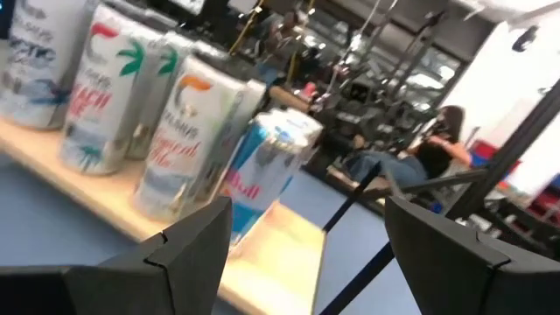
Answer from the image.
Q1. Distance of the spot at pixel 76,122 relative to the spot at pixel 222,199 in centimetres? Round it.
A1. roughly 25 centimetres

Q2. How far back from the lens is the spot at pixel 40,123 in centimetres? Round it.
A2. roughly 30 centimetres

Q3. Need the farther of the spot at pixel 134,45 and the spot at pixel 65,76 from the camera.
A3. the spot at pixel 65,76

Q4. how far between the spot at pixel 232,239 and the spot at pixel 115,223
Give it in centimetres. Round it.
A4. roughly 12 centimetres

